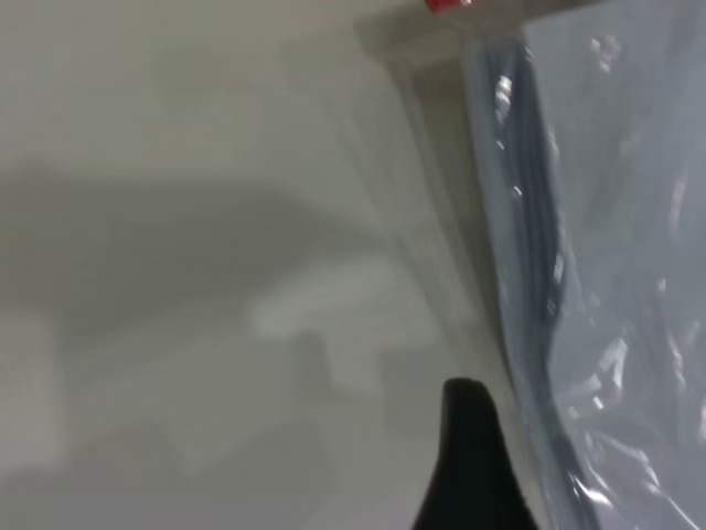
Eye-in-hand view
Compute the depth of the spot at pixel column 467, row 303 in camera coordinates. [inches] 7.0 in
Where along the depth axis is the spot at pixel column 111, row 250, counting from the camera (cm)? 14.9 cm
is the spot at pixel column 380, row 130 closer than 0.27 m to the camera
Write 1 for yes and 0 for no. 1
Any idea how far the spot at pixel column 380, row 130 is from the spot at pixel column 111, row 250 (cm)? 7.0 cm
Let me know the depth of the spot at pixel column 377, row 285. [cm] 17.0 cm
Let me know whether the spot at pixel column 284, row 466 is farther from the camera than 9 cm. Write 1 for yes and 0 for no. 1
